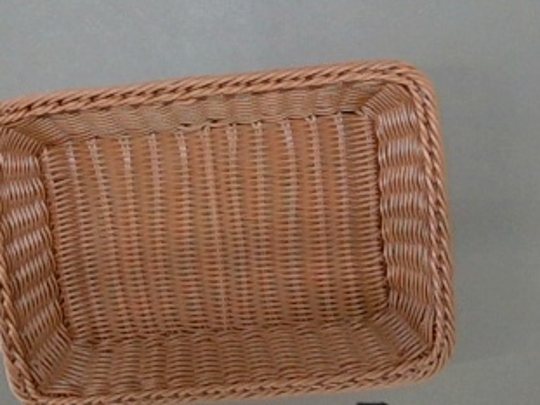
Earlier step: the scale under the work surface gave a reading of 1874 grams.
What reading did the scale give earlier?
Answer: The scale read 1874 grams.
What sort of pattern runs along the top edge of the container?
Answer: The rim has a twisted, rope-like braid running along it.
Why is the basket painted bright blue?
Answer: It isn't blue; it's orange-brown.
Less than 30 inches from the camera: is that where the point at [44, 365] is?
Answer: yep
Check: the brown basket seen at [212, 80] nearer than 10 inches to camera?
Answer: nope
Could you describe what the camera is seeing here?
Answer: The camera looks down into an empty, rectangular woven basket in an orange-brown colour. It rests on a plain grey surface, and a small dark bit of something pokes in at the bottom edge of the view.
